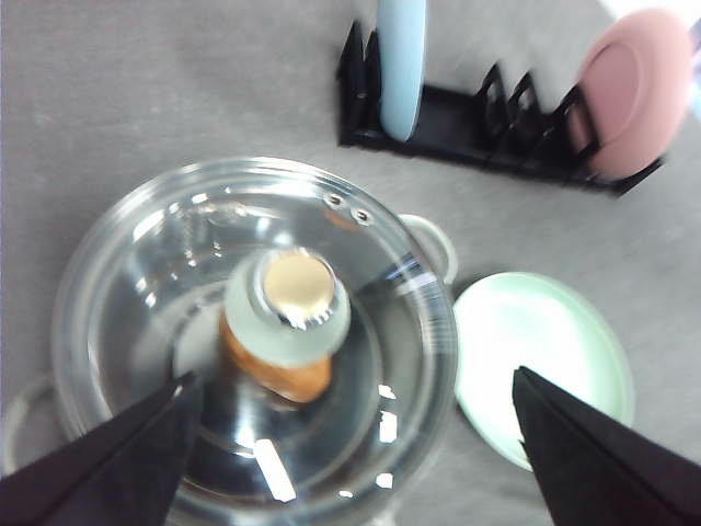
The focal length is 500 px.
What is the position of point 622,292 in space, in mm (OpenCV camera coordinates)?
(319, 37, 618)

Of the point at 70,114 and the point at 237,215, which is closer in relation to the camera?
the point at 237,215

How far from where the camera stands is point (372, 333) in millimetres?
430

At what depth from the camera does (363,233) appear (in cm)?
36.9

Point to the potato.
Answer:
(274, 374)

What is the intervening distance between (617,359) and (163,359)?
45.4cm

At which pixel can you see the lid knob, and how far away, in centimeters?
[290,296], 26.1 centimeters

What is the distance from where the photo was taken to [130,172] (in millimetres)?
484

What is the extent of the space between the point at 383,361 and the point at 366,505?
0.14 metres

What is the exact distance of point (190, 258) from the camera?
14.73 inches

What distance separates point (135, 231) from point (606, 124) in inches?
21.54

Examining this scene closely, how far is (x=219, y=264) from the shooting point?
399mm

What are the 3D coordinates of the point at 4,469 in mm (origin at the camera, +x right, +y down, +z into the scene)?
(-184, 106, 253)

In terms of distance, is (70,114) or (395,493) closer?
(395,493)

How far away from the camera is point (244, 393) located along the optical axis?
388 millimetres

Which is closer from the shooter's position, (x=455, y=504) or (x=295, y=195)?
(x=295, y=195)

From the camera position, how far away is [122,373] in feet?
1.09

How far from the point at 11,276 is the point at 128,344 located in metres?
0.15

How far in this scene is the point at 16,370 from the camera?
382 millimetres
